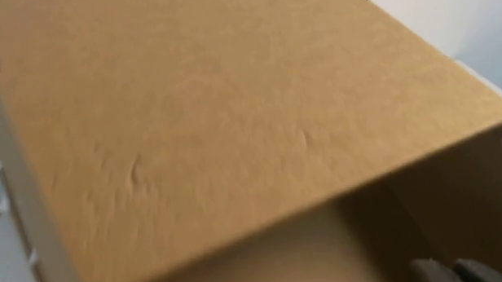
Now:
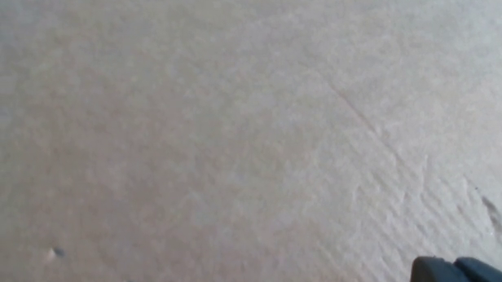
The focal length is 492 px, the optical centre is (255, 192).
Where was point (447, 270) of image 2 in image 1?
on the gripper
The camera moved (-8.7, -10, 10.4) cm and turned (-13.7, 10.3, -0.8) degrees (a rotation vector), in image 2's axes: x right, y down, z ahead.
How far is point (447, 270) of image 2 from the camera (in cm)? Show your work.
In image 1: it moves with the camera, so can't triangulate
Estimated depth ≈ 11.1 cm
